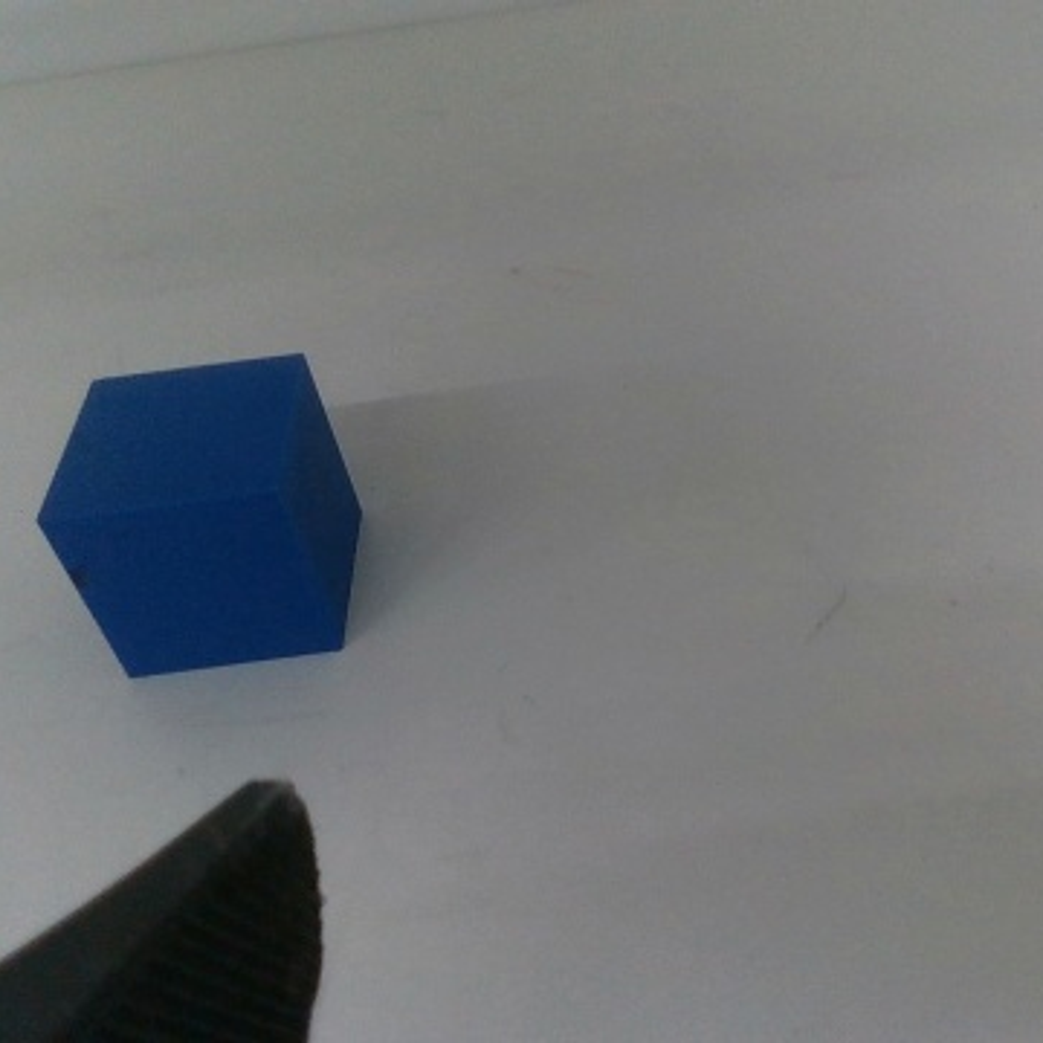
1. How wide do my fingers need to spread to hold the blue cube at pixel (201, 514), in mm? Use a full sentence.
The real-world width of the blue cube at pixel (201, 514) is close to 74 mm.
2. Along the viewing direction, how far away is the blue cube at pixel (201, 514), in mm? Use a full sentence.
From the look of it, the blue cube at pixel (201, 514) is 276 mm from the camera.
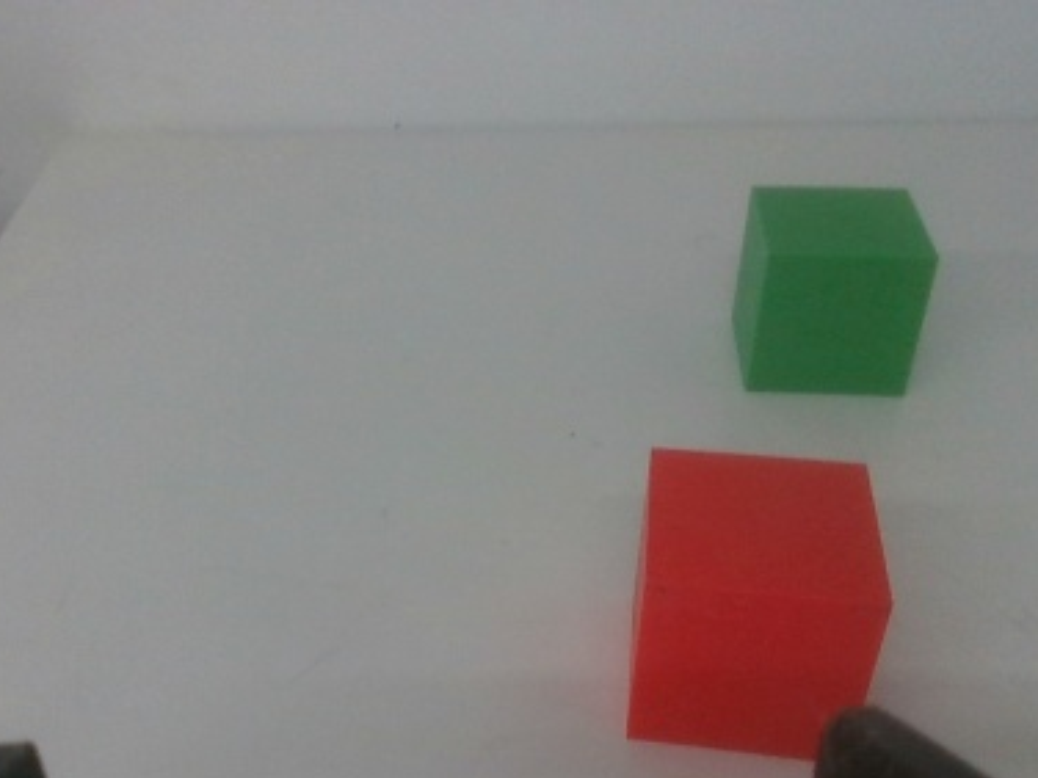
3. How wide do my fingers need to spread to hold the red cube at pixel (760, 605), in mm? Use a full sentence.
The real-world width of the red cube at pixel (760, 605) is close to 52 mm.
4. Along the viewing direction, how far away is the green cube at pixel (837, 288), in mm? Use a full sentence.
From the look of it, the green cube at pixel (837, 288) is 393 mm from the camera.
